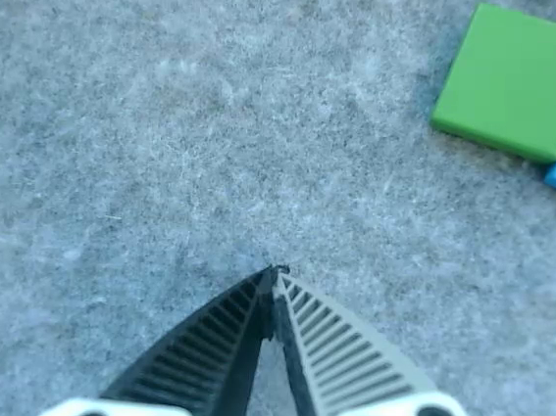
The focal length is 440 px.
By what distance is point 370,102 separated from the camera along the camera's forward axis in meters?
0.13

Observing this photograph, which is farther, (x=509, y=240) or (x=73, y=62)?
(x=73, y=62)

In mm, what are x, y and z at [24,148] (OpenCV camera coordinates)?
(-85, -20, 150)

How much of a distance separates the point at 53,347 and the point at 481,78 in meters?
0.15

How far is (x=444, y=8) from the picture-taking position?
5.26 inches

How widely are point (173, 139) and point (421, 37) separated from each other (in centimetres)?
8.2

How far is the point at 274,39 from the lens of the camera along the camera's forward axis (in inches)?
5.55

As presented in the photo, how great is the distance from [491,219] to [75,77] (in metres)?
0.14

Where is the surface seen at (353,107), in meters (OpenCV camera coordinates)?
(0.023, -0.031, 0.135)

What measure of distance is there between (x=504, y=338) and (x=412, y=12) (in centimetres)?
9.9

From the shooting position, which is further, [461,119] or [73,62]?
[73,62]

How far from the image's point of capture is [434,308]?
125mm

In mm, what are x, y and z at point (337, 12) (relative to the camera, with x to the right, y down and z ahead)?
(19, -61, 139)

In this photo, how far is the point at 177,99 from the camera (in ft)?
0.47

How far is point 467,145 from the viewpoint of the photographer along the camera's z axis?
0.13 metres

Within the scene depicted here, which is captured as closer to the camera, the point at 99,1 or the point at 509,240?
the point at 509,240

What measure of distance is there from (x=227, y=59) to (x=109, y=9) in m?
0.04

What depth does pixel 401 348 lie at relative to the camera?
0.413ft

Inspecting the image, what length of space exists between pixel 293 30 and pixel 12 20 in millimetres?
99

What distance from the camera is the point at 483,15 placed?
122mm

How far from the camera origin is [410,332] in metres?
0.12
